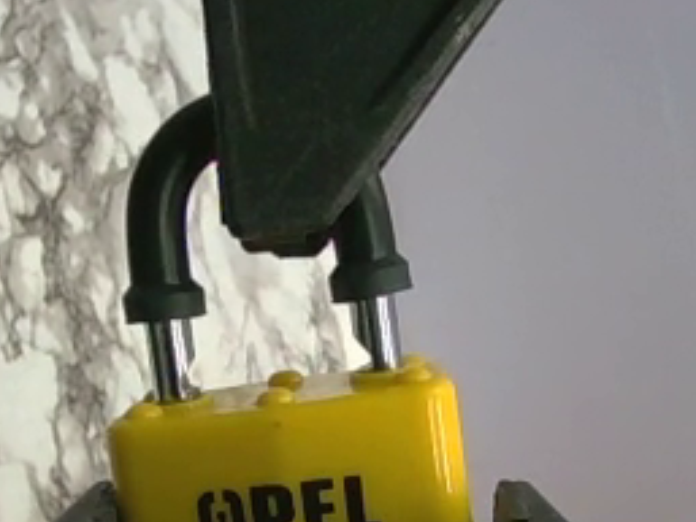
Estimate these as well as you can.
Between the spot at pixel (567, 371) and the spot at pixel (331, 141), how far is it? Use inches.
24.6 in.
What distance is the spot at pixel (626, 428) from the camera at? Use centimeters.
69.6 cm.
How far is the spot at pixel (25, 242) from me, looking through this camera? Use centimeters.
52.4 cm.
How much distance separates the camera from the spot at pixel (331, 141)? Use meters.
0.129 m.
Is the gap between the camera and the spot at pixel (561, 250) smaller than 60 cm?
No.
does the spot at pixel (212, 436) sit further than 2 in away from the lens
Yes.
